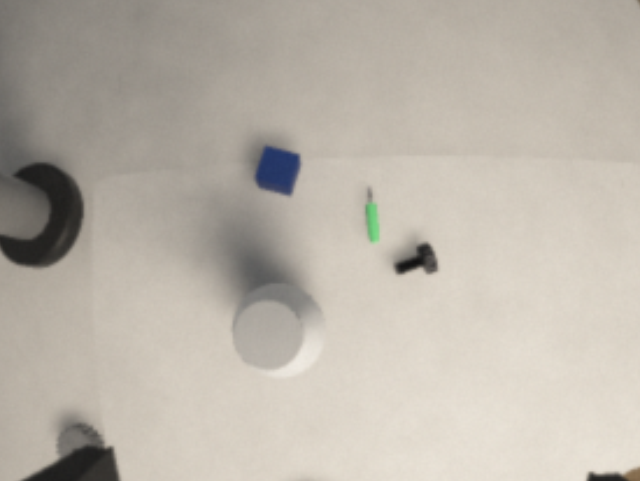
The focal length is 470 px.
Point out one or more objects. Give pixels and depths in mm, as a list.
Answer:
- cube [278, 170]: 343 mm
- plug [371, 219]: 356 mm
- bottle [278, 331]: 195 mm
- gear [77, 440]: 321 mm
- bolt [420, 261]: 345 mm

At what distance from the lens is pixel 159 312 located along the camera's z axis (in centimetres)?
35.5

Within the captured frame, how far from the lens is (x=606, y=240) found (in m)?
0.364

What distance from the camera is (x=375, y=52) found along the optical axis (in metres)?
0.390

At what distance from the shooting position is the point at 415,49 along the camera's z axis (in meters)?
0.391

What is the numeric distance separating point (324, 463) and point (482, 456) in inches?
5.15

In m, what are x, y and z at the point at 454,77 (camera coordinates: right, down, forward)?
(0.117, -0.147, 0.387)

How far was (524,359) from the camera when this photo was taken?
1.143 feet

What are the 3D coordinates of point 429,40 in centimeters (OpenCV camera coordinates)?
(9.6, -18.5, 39.2)

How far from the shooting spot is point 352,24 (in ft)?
1.294

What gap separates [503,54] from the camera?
391mm

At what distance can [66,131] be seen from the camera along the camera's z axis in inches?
14.97
